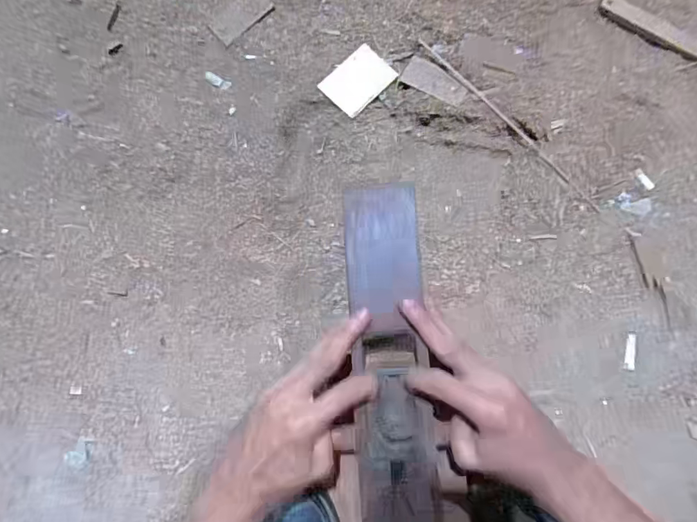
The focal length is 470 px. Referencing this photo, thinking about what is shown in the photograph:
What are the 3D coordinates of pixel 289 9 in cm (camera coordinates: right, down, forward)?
(-6.8, -29.1, 53.9)

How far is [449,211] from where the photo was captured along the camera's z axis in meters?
0.520

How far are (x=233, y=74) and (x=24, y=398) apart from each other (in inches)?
16.95

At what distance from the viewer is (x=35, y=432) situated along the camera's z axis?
0.501m

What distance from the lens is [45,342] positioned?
0.523 meters

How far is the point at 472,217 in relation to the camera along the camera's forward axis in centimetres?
51.8

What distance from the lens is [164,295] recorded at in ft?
1.722

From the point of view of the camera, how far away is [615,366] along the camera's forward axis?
48.2 cm

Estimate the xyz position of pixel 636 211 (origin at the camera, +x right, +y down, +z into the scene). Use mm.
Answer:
(312, -53, 504)

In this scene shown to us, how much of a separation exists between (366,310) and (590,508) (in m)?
0.211

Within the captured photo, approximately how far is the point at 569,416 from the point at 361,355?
0.798 ft

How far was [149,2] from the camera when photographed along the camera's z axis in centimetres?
54.3

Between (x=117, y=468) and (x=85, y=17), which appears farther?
(x=85, y=17)

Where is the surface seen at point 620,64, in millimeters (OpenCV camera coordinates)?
(306, -221, 523)

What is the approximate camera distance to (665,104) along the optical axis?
0.512 meters

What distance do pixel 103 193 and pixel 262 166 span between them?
18.1 centimetres

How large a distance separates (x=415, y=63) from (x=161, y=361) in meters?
0.436

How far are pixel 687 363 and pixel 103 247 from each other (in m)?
0.636

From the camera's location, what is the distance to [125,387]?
0.508 m
